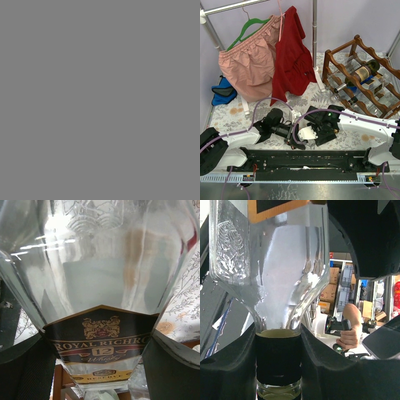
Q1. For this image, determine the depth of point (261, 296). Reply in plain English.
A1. 0.10 m or so.

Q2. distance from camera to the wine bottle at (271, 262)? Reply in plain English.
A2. Its depth is about 0.10 m.

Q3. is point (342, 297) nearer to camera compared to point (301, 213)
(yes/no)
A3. no

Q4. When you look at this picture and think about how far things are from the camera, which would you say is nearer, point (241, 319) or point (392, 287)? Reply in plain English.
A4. Point (241, 319) is in front.

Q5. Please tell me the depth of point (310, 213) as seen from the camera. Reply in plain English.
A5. I'd say 0.11 m.

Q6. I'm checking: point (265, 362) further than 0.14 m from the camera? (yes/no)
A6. no

